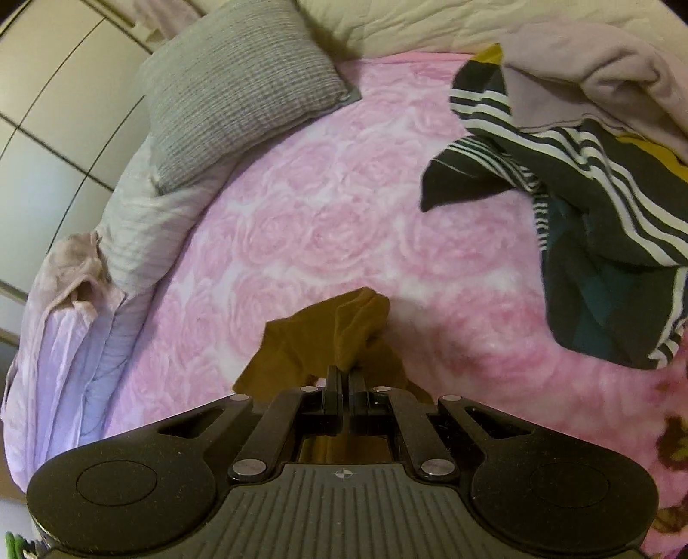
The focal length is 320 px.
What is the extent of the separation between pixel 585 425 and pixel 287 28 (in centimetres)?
66.8

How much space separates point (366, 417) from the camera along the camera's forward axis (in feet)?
0.292

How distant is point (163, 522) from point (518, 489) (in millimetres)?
63

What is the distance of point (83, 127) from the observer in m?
1.191

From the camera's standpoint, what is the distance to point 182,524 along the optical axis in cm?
3.7

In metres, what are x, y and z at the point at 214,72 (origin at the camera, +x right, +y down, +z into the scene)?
(-0.191, -0.358, 0.399)

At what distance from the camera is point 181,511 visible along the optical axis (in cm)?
4.0

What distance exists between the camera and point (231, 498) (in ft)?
0.150

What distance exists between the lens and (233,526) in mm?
39

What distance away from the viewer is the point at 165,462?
0.052 metres

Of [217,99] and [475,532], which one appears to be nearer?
[475,532]

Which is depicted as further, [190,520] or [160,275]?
[160,275]

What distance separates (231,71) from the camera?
40.2 cm

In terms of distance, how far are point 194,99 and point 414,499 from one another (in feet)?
1.844

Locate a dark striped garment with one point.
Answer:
(602, 215)

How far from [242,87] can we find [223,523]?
54.3cm

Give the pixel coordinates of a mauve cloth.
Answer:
(602, 72)

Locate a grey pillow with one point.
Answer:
[241, 93]

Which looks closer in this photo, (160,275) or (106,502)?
(106,502)

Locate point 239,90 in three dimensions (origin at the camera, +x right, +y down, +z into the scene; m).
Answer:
(-0.149, -0.324, 0.420)
